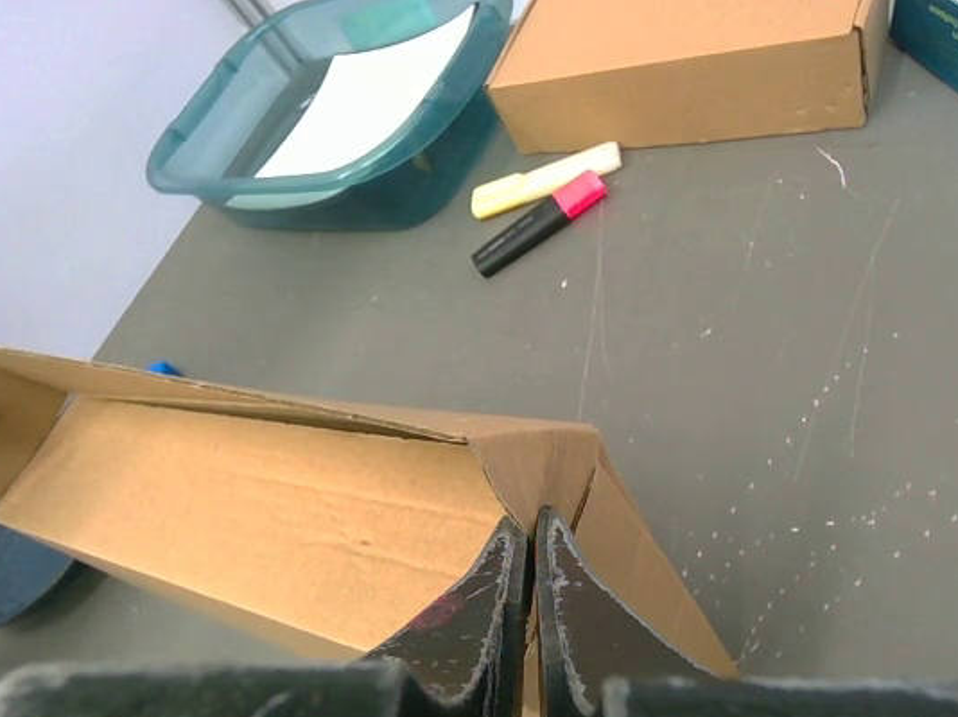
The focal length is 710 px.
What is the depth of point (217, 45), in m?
0.793
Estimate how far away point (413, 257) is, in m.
0.556
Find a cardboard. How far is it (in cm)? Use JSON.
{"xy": [311, 522], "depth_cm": 20.3}
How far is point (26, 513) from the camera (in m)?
0.273
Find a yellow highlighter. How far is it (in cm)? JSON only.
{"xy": [510, 190], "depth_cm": 52.0}
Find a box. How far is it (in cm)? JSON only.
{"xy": [634, 70], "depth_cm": 45.2}
